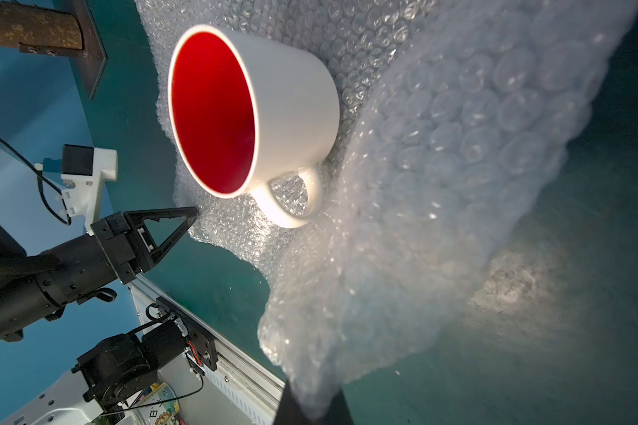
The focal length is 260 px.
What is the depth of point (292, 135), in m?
0.140
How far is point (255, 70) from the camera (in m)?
0.120
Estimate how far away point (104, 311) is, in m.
0.690
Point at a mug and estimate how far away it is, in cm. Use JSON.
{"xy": [253, 97], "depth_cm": 11.8}
